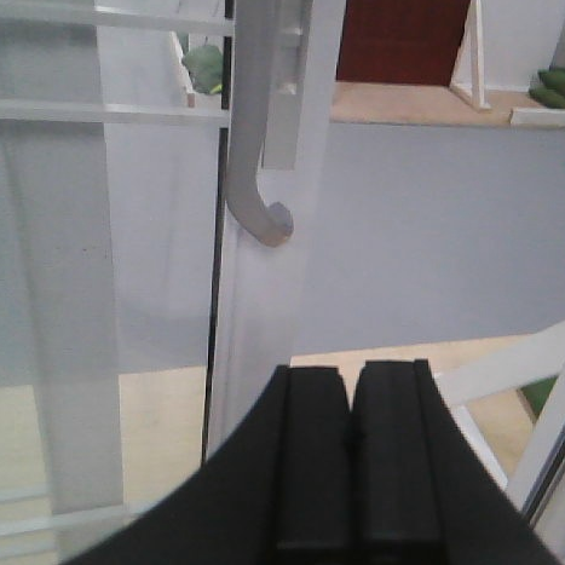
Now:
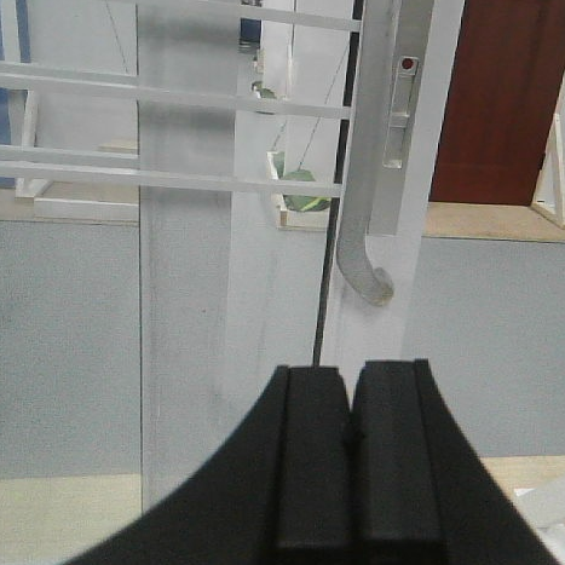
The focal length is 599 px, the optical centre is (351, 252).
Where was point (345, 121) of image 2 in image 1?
[228, 39]
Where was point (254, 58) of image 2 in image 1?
out of view
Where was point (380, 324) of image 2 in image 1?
[281, 259]
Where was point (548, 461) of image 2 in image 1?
[454, 345]
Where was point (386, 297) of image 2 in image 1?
[285, 234]
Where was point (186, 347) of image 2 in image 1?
[69, 288]
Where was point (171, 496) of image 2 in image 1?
on the gripper
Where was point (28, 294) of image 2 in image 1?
out of view
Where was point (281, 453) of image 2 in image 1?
on the gripper
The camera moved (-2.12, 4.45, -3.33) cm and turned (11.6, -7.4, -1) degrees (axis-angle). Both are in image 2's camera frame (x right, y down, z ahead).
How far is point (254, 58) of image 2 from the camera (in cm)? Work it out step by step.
In image 1: out of view, so can't triangulate
Depth: about 46.2 cm
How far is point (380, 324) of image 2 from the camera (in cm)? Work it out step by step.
In image 1: (281, 259)
Lens distortion: small
Without the rotation = (281, 259) rotated by (-11.6, 7.4, 1) degrees = (357, 381)
Disparity in y = 381 - 324 = 57 px
Pixels from centre = 381 - 252 = 129 px
Depth = (focal length * move down - pixels from centre * move ahead) / disparity = (599 * 4.45 - 129 * (-3.33)) / 57 = (2665.55 - (-429.57)) / 57 = 3095.12 / 57 = 54.3 cm
